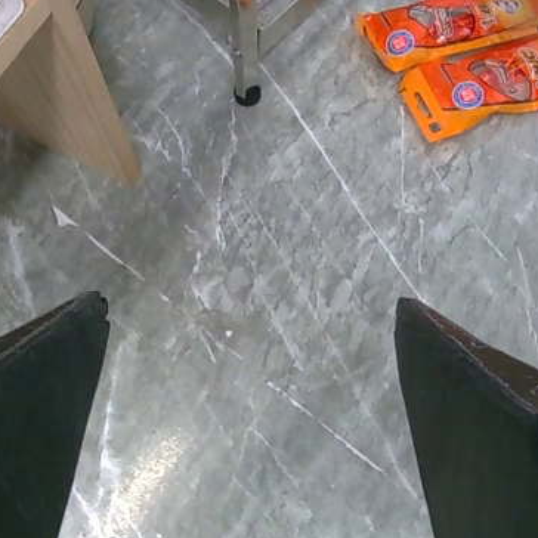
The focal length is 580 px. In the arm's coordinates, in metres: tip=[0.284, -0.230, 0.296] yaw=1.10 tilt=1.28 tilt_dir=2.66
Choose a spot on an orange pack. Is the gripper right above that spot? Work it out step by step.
Orange pack: pixel (408, 36)
Going straight down, the gripper lands at: (258, 418)
Offset right in the picture ≈ 0.123 m
Offset up in the picture ≈ 0.318 m
Picture right, in the arm's axes = (cos(yaw), sin(yaw)) = (cos(1.10), sin(1.10)) = (0.454, 0.891)
Picture up, in the arm's axes = (-sin(yaw), cos(yaw)) = (-0.891, 0.454)
Move = offset right · picture right + offset up · picture up = 0.123 · (0.454, 0.891) + 0.318 · (-0.891, 0.454) = (-0.227, 0.254) m
Goal = tip + move = (0.284, -0.230) + (-0.227, 0.254) = (0.057, 0.024) m
Length of the move = √((-0.227)² + 0.254²) = 0.341 m
Lined up (within 0.02 m)? 0.341 ≥ 0.02, so no
